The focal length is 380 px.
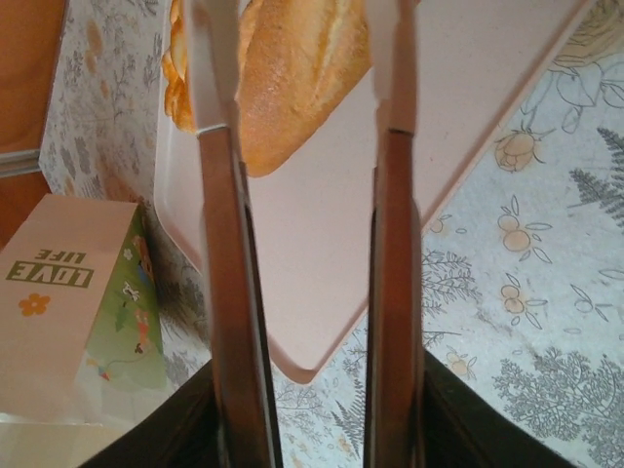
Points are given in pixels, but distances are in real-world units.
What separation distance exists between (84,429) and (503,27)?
1.696ft

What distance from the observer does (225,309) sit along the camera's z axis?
77 mm

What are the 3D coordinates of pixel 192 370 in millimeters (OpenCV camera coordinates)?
(-185, 204, 578)

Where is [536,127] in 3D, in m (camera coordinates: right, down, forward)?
(0.098, -0.048, 0.165)

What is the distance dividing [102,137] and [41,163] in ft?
1.295

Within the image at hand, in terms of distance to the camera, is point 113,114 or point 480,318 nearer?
point 480,318

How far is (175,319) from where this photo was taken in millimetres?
552

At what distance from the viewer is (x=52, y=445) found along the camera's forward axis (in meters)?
0.402

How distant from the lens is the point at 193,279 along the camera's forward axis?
0.464 meters

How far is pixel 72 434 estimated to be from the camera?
1.352 ft

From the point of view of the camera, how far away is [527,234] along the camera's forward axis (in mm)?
183

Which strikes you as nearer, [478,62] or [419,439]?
[419,439]

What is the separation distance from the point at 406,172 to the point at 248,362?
0.171 ft

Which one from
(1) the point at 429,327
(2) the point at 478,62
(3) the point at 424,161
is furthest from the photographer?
(1) the point at 429,327

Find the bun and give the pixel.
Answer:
(302, 78)

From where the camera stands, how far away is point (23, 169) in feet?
2.697

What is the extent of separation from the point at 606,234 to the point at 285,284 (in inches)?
9.04

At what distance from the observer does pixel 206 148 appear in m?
0.083
